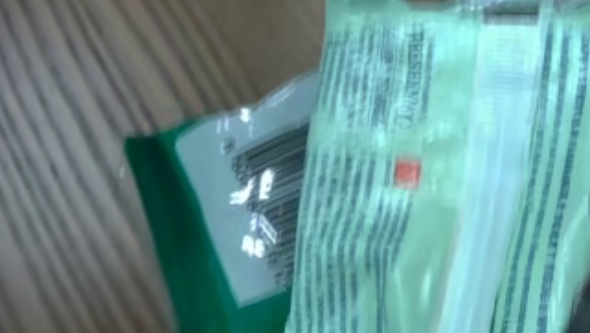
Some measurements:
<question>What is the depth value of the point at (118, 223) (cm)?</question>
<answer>Estimated at 18.6 centimeters.</answer>
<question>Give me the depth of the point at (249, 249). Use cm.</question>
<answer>15.4 centimeters from the camera.</answer>
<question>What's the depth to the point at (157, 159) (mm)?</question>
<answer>About 167 millimeters from the camera.</answer>
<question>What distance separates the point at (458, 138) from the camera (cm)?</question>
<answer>Looks like 11.5 centimeters.</answer>
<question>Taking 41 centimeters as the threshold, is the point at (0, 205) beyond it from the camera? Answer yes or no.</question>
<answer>no</answer>
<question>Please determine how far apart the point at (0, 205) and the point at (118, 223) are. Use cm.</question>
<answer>Looks like 4.4 centimeters.</answer>
